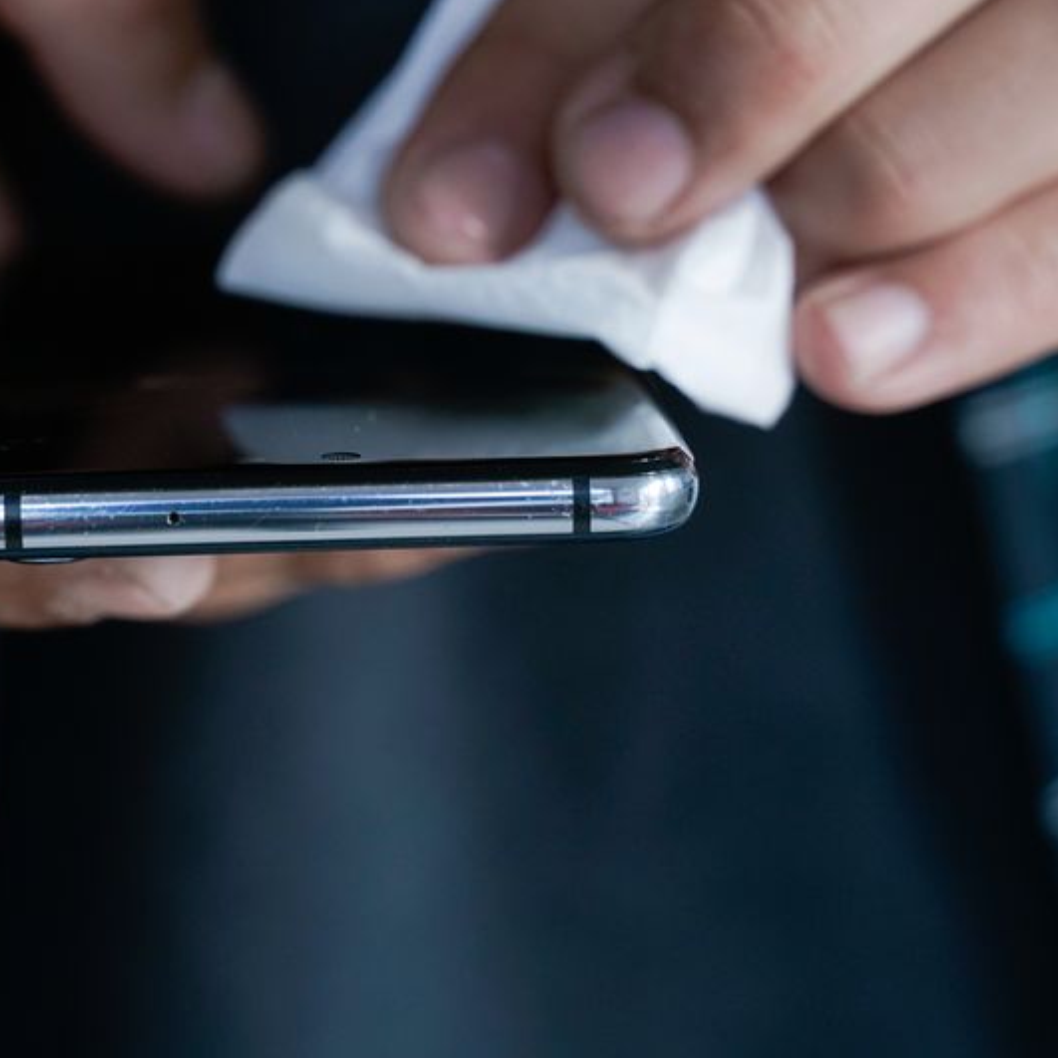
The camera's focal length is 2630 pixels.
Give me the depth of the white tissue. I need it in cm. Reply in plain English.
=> Roughly 27.0 cm from the viewpoint.
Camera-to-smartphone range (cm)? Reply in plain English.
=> It's 24.3 cm away.
